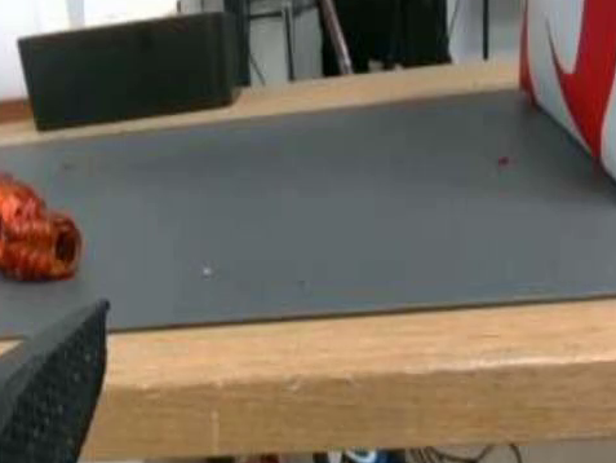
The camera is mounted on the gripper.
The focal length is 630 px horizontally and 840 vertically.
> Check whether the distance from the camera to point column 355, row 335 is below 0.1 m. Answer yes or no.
No
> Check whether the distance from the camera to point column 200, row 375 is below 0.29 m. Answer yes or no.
Yes
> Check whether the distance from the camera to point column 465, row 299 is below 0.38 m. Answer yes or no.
Yes
